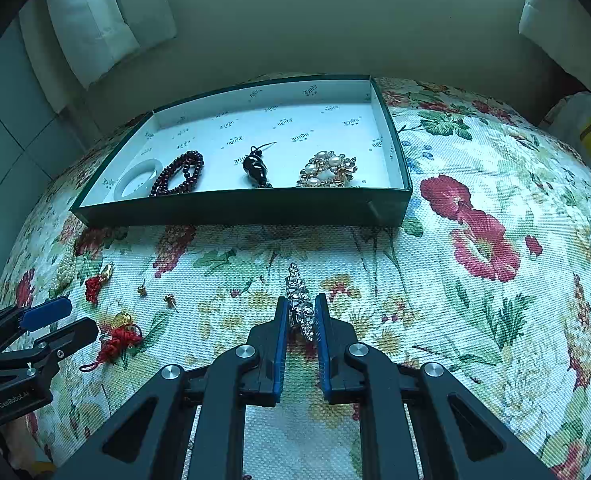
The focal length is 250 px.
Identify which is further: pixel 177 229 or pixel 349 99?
pixel 349 99

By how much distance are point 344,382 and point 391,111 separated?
0.287 meters

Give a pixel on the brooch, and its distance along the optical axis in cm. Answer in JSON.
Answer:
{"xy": [300, 302], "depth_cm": 12.7}

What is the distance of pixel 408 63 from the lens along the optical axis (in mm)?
377

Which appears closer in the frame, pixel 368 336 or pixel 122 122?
pixel 368 336

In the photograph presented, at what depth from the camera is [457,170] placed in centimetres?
17.8

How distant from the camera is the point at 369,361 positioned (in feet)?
0.231

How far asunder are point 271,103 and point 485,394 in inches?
14.19

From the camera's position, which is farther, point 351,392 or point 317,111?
point 317,111

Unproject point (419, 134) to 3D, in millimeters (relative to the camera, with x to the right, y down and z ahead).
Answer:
(127, -110, 214)

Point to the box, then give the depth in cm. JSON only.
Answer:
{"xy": [243, 211], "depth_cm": 16.0}

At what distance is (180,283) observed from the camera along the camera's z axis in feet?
0.507

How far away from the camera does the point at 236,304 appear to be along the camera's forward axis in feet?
0.461

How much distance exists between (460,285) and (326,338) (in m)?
0.097

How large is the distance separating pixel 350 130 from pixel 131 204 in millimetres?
213

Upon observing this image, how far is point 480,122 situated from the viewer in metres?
0.225

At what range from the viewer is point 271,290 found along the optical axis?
14.2 cm

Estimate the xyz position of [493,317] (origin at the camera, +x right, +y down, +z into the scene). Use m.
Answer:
(0.120, 0.047, 0.106)

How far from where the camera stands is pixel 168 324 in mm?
138
